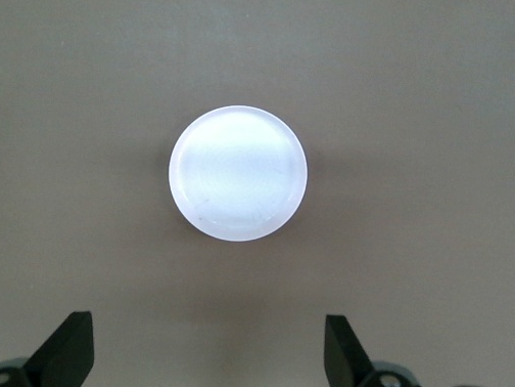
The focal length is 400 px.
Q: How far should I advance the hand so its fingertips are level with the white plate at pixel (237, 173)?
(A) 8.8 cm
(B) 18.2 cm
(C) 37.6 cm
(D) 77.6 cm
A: (C) 37.6 cm
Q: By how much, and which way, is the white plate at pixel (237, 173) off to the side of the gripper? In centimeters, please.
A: Right 1.3 cm.
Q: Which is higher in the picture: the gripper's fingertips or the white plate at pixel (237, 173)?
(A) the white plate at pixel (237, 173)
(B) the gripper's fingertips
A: (A) the white plate at pixel (237, 173)
